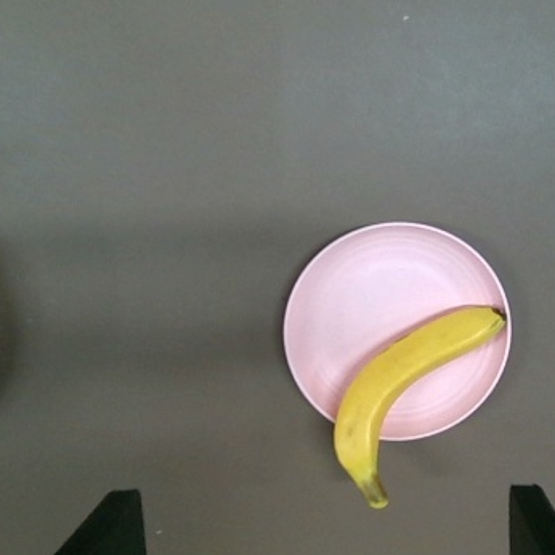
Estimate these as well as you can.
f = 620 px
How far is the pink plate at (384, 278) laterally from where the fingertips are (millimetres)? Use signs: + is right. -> +28
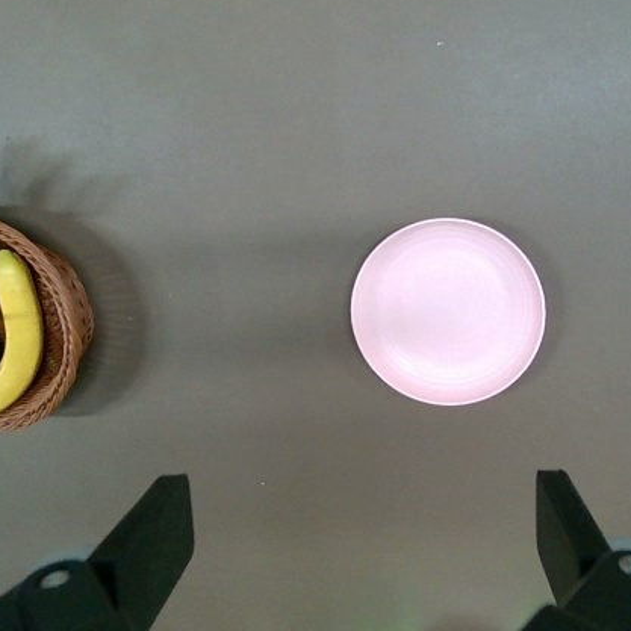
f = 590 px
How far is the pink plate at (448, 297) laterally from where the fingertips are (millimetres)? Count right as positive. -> +61
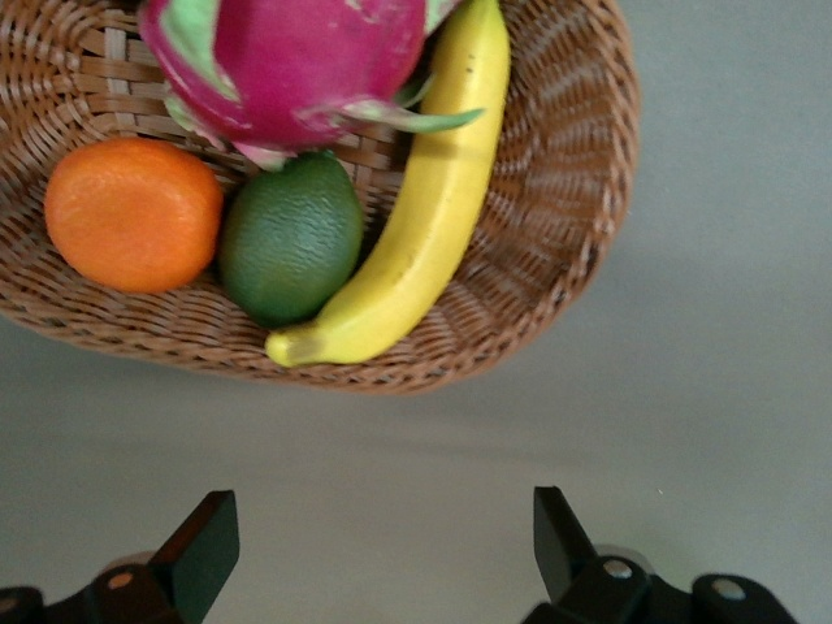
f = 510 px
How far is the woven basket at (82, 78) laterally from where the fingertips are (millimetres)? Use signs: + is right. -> -151
